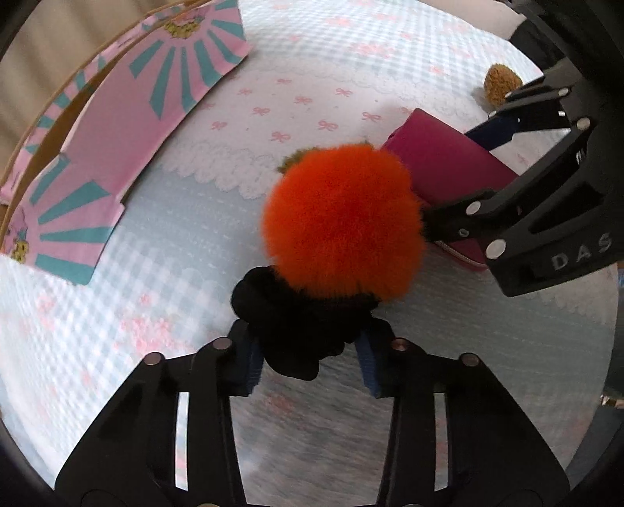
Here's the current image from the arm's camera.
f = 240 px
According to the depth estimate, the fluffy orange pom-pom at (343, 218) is 3.3 inches from the camera.
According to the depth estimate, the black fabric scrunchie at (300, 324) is 3.6 inches from the camera.
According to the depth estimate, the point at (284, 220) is 3.5 inches from the camera.
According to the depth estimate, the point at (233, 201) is 6.2 inches from the camera.
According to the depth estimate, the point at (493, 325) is 4.5 inches from the camera.
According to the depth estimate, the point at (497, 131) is 4.3 inches from the camera.
